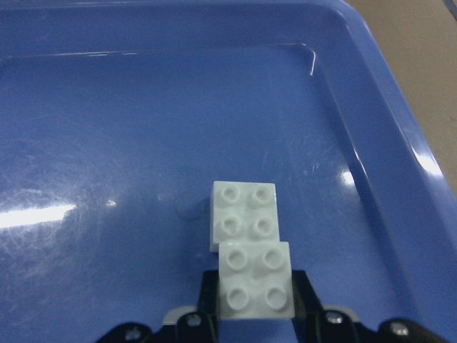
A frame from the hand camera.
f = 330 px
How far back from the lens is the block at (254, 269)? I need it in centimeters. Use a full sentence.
The camera sees the block at (254, 269) at a depth of 14.4 centimeters.
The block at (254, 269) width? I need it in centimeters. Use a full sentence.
For the block at (254, 269), the width is 3.1 centimeters.
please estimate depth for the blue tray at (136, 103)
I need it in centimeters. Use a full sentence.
In camera coordinates, the blue tray at (136, 103) has a depth of 20.4 centimeters.
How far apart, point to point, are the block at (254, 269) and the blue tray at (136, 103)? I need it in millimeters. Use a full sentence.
The actual distance between the block at (254, 269) and the blue tray at (136, 103) is close to 125 millimeters.
